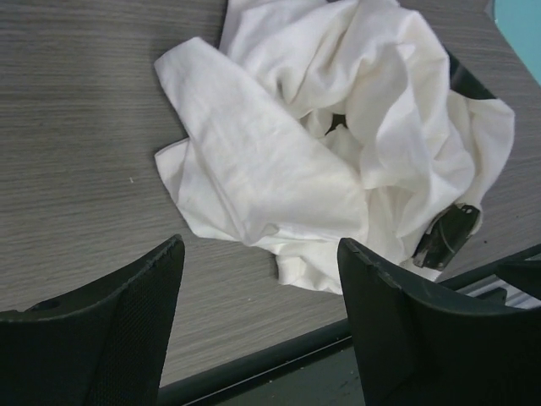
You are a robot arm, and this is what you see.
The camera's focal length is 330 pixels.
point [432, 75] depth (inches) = 9.0
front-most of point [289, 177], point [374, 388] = point [374, 388]
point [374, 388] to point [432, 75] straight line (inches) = 8.2
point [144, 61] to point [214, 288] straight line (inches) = 7.0
